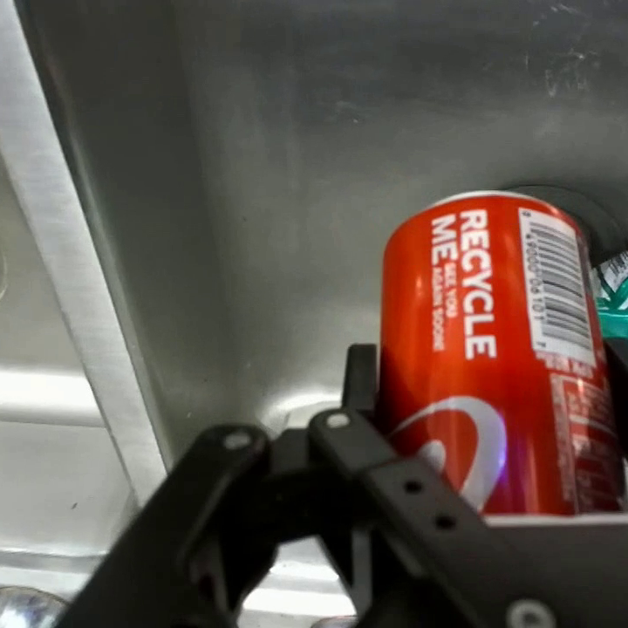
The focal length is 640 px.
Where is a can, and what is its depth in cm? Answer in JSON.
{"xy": [494, 406], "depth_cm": 13.0}
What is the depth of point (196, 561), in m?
0.09
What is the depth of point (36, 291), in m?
0.41
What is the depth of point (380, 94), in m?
0.31
